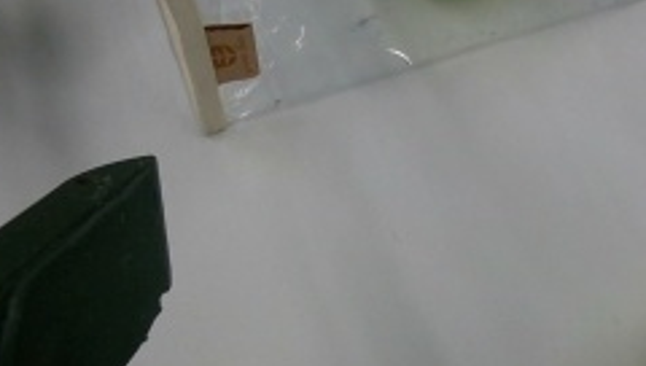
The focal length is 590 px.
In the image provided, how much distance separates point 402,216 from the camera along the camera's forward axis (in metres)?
0.241

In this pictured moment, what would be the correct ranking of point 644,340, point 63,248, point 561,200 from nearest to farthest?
point 63,248 → point 644,340 → point 561,200

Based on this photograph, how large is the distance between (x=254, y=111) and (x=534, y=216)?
0.432 ft

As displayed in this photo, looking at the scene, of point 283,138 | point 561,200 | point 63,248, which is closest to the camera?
point 63,248

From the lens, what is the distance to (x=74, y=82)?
11.27 inches

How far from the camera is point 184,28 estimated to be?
0.210 m

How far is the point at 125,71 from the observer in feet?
0.941

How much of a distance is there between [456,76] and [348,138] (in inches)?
2.38

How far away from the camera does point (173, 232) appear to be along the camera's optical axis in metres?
0.248

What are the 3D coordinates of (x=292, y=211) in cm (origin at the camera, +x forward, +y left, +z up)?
(24.7, 1.2, -1.1)

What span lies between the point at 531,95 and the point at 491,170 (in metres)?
0.046

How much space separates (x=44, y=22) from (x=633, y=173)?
0.950ft

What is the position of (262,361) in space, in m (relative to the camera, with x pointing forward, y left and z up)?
(0.221, 0.021, -0.064)

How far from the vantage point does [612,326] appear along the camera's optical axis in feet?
0.699

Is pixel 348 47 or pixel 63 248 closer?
pixel 63 248

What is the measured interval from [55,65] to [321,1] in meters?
0.131

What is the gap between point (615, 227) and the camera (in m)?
0.230

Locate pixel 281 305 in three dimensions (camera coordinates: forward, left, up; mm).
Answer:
(230, 15, -46)

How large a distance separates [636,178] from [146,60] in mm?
231

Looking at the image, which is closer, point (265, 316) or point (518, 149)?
point (265, 316)

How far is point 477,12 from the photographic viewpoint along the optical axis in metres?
0.286

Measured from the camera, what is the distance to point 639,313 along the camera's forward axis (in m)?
0.214

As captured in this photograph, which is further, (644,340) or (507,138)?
(507,138)
